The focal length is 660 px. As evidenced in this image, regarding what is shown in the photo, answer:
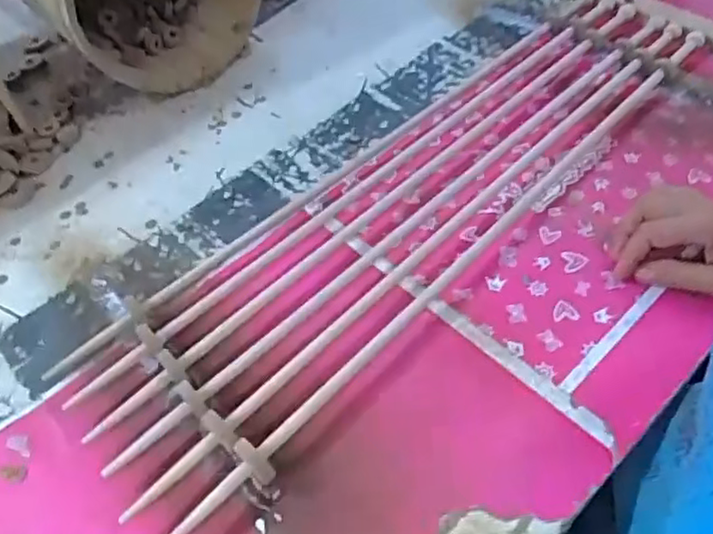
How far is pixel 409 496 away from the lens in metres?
0.460

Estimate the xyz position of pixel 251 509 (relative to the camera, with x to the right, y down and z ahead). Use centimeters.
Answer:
(-7.1, 16.6, 46.9)

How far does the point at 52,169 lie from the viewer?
723mm

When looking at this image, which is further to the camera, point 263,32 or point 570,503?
point 263,32

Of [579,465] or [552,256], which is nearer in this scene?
[579,465]

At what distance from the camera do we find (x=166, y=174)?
2.290ft

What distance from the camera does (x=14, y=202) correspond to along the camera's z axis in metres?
0.694

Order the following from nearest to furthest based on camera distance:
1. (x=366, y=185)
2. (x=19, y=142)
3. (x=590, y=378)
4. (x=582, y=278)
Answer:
(x=590, y=378) < (x=582, y=278) < (x=366, y=185) < (x=19, y=142)

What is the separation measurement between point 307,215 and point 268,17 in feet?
1.228

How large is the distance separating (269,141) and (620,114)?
36.1 centimetres

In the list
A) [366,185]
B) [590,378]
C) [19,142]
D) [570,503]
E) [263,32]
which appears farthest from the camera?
[263,32]

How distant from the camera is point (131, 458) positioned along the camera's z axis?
0.489 m

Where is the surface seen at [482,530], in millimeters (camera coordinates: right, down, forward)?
(83, 171, 440)

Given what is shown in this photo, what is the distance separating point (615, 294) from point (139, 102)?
0.563 meters

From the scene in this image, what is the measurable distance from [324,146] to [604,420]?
0.384 meters

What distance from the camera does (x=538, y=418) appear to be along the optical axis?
487 mm

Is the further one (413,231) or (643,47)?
(643,47)

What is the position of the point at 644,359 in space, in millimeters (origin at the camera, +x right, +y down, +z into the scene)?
(217, 69, 493)

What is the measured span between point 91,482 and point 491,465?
0.286 meters

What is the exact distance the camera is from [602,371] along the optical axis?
49.3 centimetres

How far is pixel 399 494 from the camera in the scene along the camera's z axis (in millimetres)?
462

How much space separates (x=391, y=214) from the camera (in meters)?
0.611

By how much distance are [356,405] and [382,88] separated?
0.381 metres
